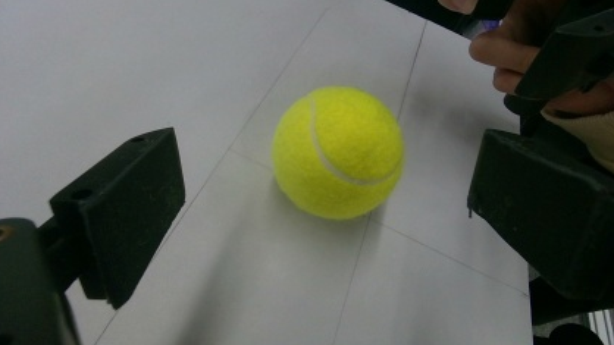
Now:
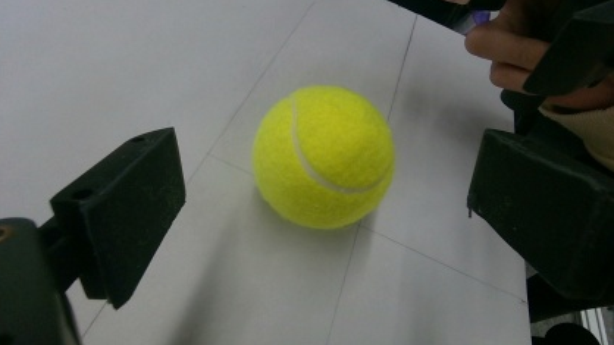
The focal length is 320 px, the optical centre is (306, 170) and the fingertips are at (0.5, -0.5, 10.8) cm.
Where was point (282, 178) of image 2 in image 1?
[301, 170]
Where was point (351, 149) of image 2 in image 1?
[365, 144]
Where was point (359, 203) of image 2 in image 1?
[370, 194]
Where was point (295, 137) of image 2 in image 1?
[314, 132]
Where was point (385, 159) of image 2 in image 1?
[395, 154]
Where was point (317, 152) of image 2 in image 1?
[333, 146]
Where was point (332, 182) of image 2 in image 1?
[347, 174]
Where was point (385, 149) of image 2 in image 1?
[395, 145]
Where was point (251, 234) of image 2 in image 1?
[268, 224]
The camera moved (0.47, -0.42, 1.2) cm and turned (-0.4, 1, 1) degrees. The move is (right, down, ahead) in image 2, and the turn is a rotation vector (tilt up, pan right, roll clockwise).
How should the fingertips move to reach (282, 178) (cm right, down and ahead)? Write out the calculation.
Same point in image 1: (301, 170)
Lens distortion: small
With the camera's turn undone = (301, 170) rotated by (0.4, -1, -1) degrees = (295, 168)
Shift in x = 295 − 282 = 13 px
Pixels from centre = 295 − 306 = -11 px
Depth = (focal length × move right − pixels from centre × move ahead) ÷ shift = (320 × 0.47 − (-11) × 1.2) ÷ 13 = (150.4 − (-13.2)) ÷ 13 = 163.6 ÷ 13 = 12.6 cm
Right of the camera = (x − centre x) × depth ÷ focal length = (282 − 306) × 12.6 ÷ 320 = -0.9 cm
Down from the camera = (y − centre y) × depth ÷ focal length = (178 − 170) × 12.6 ÷ 320 = 0.3 cm
From the fingertips = (right, down, depth) − fingertips = (-0.9, 0.3, 12.6) − (0.5, -0.5, 10.8) = (-1.4, 0.8, 1.8) cm
Between the fingers? maybe
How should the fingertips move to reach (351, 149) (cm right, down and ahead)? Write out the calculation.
Same point in image 1: (365, 144)
Lens distortion: small
With the camera's turn undone = (365, 144) rotated by (0.4, -1, -1) degrees = (359, 141)
Shift in x = 359 − 351 = 8 px, too small to triangulate
Depth ≈ 12.2 cm
Right of the camera = (x − centre x) × depth ÷ focal length = (351 − 306) × 12.2 ÷ 320 = 1.7 cm
Down from the camera = (y − centre y) × depth ÷ focal length = (149 − 170) × 12.2 ÷ 320 = -0.8 cm
From the fingertips = (right, down, depth) − fingertips = (1.7, -0.8, 12.2) − (0.5, -0.5, 10.8) = (1.2, -0.3, 1.4) cm
Between the fingers? maybe
